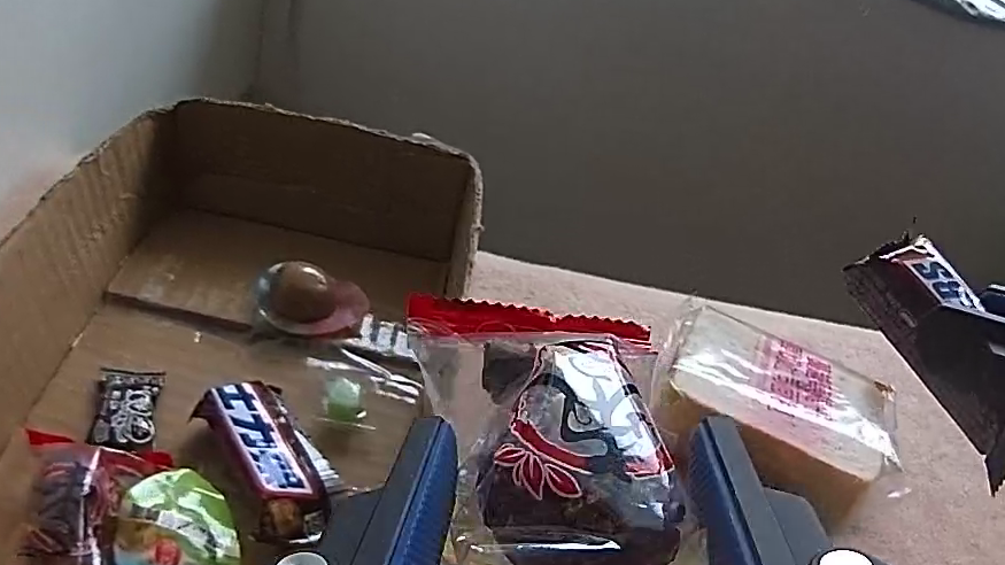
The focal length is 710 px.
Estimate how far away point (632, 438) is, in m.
0.117
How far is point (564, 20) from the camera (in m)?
0.728
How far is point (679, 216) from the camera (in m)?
0.871
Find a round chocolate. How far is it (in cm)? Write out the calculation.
Pixel: (301, 291)
Opposite edges: (303, 338), (318, 269)
Size in the image = √((318 - 303)² + (338 - 269)²) = 71 px
Real size ≈ 3.0 cm
Depth = focal length · real size / size in the image = 710 · 3.0 / 71 = 30.0 cm
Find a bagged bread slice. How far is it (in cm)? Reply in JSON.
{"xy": [772, 397], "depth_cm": 27.9}
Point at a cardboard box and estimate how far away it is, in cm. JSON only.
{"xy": [347, 191], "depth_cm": 33.5}
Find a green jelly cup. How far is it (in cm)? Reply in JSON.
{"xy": [180, 535], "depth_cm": 17.4}
